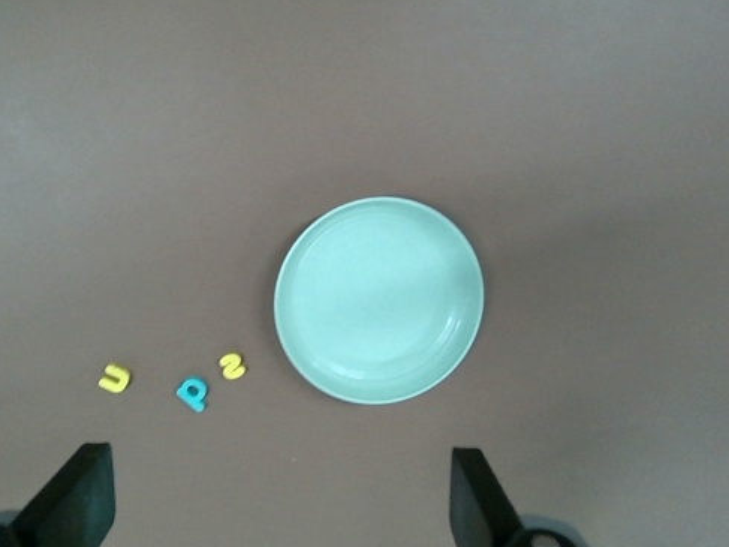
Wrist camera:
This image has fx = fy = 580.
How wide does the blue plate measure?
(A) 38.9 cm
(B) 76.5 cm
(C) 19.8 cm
C

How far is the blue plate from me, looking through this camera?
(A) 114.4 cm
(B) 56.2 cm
B

